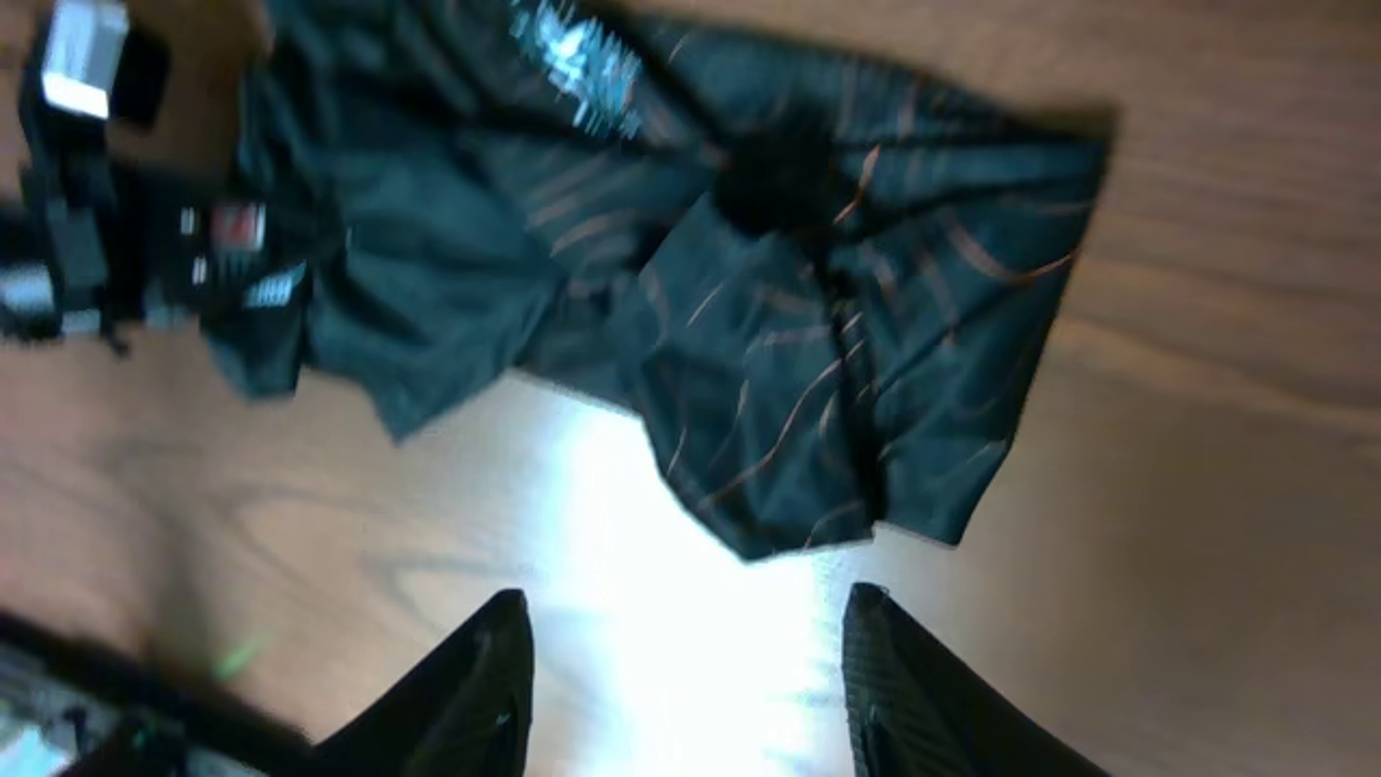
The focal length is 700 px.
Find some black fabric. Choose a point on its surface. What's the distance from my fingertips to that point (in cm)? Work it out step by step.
Where the fingertips would meet: at (682, 642), depth ≈ 9.5 cm
Black fabric: at (769, 262), depth ≈ 27.2 cm
Ahead = object depth − fingertip depth = 27.2 − 9.5 = 17.7 cm
Right of the fingertips ≈ 3.3 cm
Down from the fingertips ≈ -8.2 cm
Straight-line distance = √(ahead² + right² + down²) = √(17.7² + 3.3² + (-8.2)²) = 19.8 cm
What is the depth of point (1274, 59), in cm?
23.0
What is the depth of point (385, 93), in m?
0.31
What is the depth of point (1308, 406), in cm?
25.6
